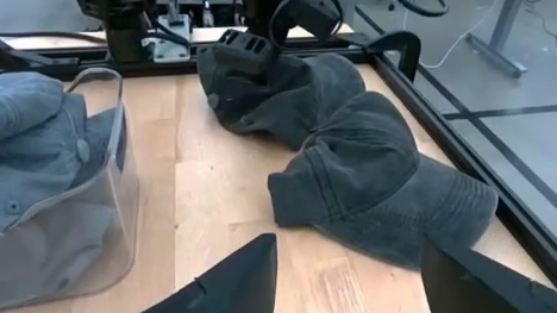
Sideways, where's the cloth at pixel column 14, row 139 compared to the fingertips, in inches?
Answer:
Left 7.9 inches.
Tell me which way, left or right, the TCP should go for the hat at pixel column 279, row 106.
Answer:
Left.
Distance the end effector must still advance to draw even with the cloth at pixel column 14, row 139, in inches?
Answer:
5.5 inches.
